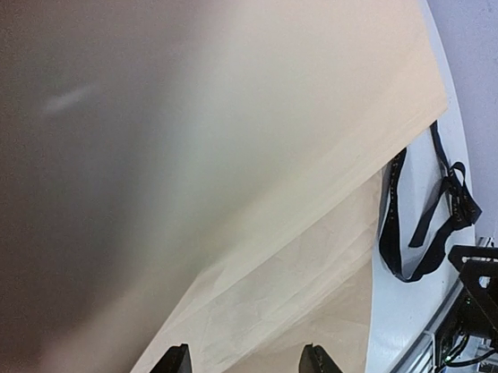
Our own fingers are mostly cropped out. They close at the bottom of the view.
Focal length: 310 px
What's the z-distance of the paper at (266, 291) from the camera?
Answer:
around 19.6 centimetres
To get my fingers lined up with the paper at (266, 291), which way and how far do I move sideways?
Answer:
1.1 centimetres to the right
